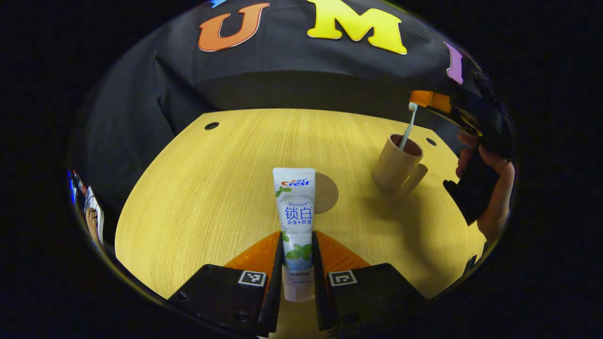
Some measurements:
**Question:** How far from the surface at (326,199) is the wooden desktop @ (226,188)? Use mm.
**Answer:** approx 177 mm

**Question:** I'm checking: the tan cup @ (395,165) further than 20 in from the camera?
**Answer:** No.

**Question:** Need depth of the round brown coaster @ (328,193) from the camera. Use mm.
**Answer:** Its depth is about 245 mm.

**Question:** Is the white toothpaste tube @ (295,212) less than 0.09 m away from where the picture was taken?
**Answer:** No.

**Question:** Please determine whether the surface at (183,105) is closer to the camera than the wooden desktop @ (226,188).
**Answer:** No.

